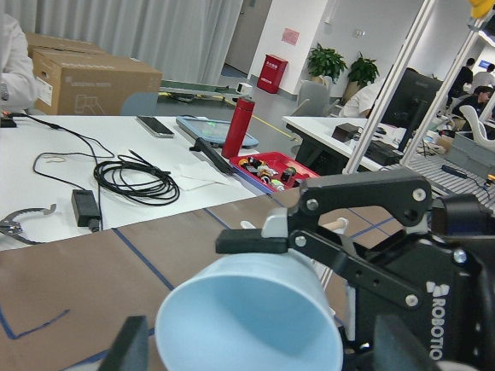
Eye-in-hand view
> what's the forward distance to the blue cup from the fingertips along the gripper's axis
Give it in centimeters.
5.8 cm.
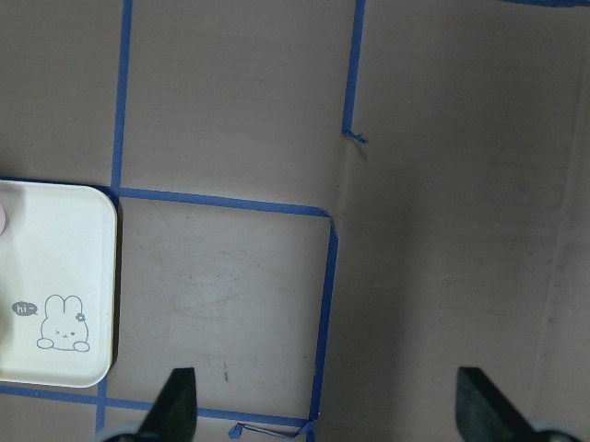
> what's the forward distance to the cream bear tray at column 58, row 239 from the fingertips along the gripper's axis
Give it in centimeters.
30.8 cm.
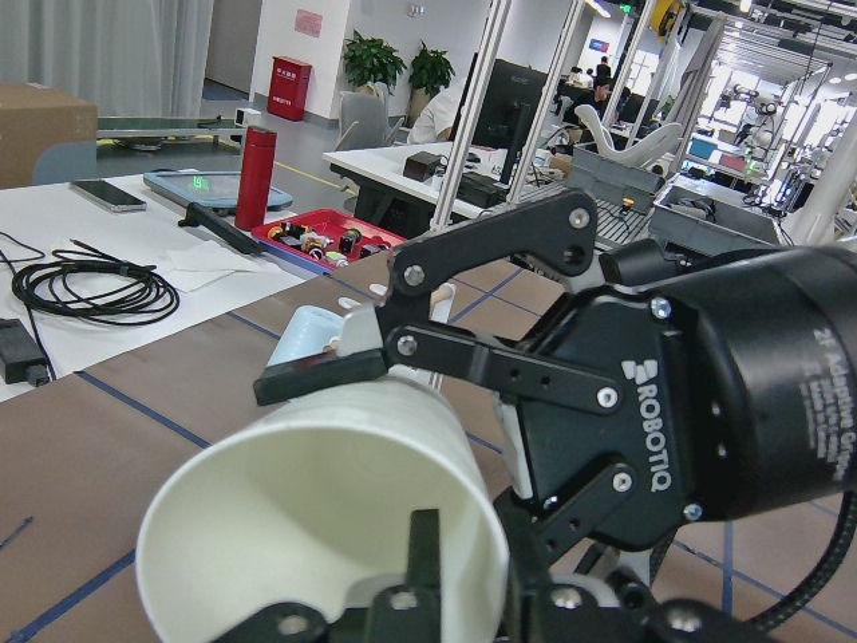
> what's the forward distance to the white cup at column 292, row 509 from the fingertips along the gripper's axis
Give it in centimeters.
4.8 cm.
